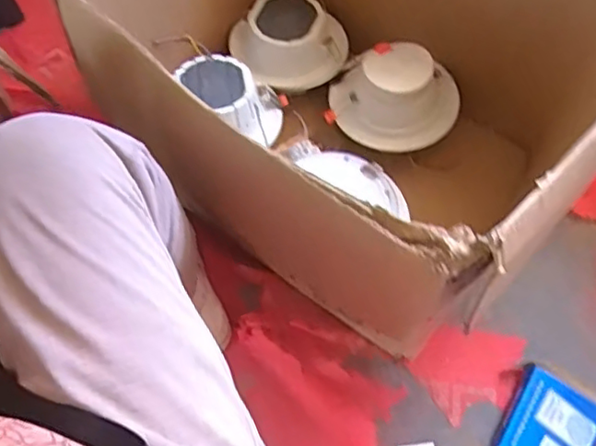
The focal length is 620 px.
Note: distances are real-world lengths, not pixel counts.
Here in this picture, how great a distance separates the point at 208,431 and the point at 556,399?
0.553 m

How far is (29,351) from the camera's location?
0.370 m

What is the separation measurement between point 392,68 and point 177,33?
1.000 feet

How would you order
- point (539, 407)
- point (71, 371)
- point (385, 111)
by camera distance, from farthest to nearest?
1. point (385, 111)
2. point (539, 407)
3. point (71, 371)

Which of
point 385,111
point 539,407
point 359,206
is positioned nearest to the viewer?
point 359,206

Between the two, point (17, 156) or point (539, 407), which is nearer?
point (17, 156)

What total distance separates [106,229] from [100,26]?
0.278 m

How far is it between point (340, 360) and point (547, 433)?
26.2 centimetres

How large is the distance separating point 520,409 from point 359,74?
489 mm

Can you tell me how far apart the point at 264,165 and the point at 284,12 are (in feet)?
1.537

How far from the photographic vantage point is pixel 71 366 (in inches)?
14.29

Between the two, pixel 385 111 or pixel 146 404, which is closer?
pixel 146 404

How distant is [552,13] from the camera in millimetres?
755

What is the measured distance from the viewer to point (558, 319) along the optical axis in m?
0.869

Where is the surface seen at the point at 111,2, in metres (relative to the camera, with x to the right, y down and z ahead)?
(-0.221, -0.262, 0.725)

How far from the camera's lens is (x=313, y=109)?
937 millimetres

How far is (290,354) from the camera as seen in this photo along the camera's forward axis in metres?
0.807

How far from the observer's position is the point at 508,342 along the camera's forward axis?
2.767ft

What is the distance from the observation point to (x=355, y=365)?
81.3 centimetres

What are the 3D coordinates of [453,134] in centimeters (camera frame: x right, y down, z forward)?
(22.4, -12.7, 89.1)

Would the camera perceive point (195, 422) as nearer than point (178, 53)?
Yes

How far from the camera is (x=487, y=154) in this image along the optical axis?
0.891 metres

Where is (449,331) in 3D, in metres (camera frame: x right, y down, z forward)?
(0.203, 0.145, 0.840)
